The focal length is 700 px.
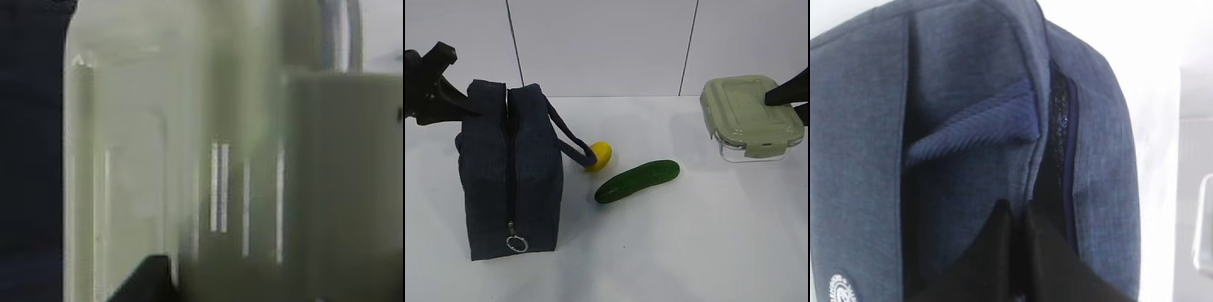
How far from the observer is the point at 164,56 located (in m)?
0.12

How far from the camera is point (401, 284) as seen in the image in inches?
4.00

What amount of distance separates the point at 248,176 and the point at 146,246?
0.04 meters

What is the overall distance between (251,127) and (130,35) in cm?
4.3

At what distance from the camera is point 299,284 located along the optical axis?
0.318 feet

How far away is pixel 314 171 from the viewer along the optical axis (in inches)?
3.76

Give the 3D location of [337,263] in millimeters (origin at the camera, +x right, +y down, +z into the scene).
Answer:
(19, 16, 97)

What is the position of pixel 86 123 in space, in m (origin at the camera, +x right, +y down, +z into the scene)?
(-0.024, -0.006, 0.157)

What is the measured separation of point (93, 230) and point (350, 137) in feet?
0.25

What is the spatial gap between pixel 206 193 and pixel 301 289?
20 millimetres

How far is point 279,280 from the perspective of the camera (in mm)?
98

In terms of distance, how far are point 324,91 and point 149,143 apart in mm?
45

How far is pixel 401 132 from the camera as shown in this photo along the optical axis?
10.0 centimetres

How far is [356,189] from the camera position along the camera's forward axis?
9.7cm

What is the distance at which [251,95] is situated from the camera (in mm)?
100

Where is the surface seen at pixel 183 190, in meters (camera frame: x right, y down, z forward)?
(-0.003, 0.006, 0.111)

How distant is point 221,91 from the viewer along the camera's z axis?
0.339ft
